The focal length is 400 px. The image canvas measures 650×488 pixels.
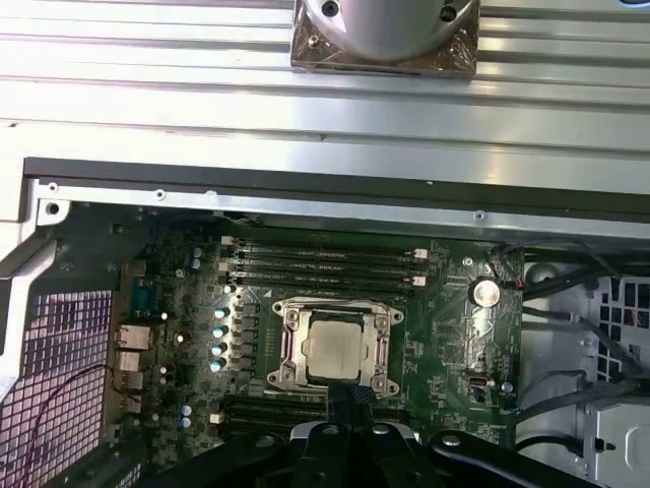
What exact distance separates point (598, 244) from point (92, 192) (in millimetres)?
328

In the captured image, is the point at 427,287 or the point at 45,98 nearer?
the point at 45,98

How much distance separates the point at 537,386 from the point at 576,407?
34 millimetres

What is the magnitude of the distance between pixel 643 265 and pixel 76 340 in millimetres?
409

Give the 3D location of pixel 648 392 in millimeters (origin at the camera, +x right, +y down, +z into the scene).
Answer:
(201, 88, 246)

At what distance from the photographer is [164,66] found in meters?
0.183

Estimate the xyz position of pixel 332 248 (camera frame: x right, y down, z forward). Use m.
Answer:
(0.007, -0.001, 0.324)

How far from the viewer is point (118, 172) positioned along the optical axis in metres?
0.179

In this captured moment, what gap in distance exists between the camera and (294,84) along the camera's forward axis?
0.587 ft

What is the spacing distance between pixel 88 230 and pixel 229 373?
0.534 feet

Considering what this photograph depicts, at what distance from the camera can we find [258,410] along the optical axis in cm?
31.9

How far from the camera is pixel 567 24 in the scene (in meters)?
0.175

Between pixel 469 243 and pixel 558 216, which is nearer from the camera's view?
pixel 558 216

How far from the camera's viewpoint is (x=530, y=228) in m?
0.170

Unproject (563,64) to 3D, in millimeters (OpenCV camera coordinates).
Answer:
(105, -81, 174)

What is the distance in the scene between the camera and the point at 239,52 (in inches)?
7.15

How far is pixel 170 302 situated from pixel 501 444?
0.287m

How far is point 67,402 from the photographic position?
251 millimetres

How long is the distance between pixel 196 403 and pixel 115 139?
22.5 centimetres

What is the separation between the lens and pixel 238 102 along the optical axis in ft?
0.589

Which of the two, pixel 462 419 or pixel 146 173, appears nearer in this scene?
pixel 146 173
